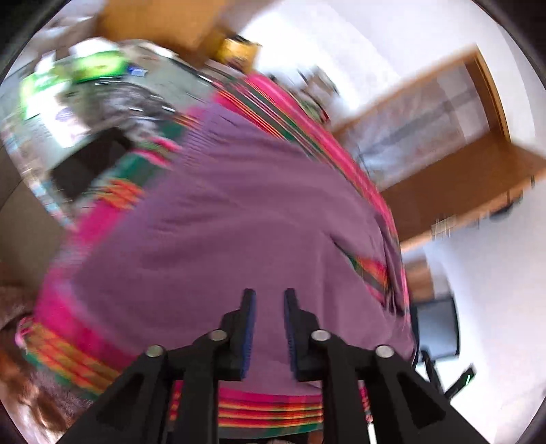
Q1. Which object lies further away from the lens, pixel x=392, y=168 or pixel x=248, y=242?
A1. pixel x=392, y=168

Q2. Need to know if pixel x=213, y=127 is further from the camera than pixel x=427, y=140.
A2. no

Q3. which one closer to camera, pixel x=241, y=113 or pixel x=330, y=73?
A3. pixel x=241, y=113

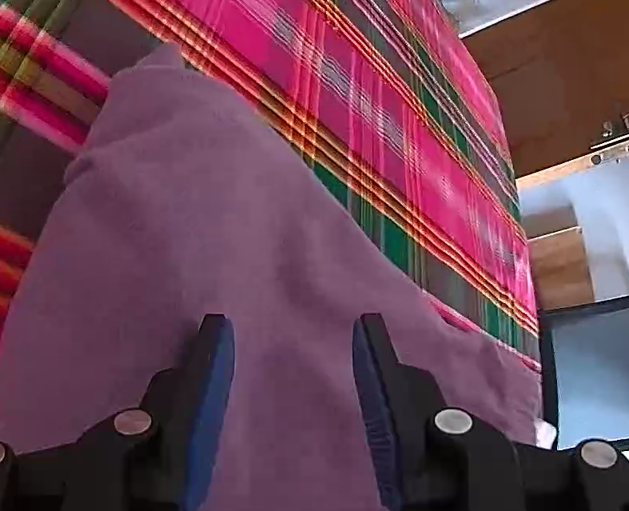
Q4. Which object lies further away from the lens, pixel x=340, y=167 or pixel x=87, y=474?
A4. pixel x=340, y=167

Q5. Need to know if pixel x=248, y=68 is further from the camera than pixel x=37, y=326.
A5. yes

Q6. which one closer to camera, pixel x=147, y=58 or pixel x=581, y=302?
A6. pixel x=147, y=58

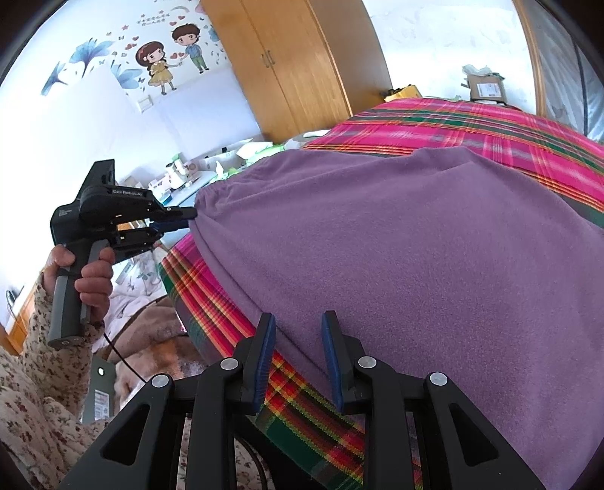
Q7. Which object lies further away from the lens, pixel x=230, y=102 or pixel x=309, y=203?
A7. pixel x=230, y=102

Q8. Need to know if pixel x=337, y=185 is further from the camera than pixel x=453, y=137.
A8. no

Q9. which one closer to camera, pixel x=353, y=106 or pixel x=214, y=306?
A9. pixel x=214, y=306

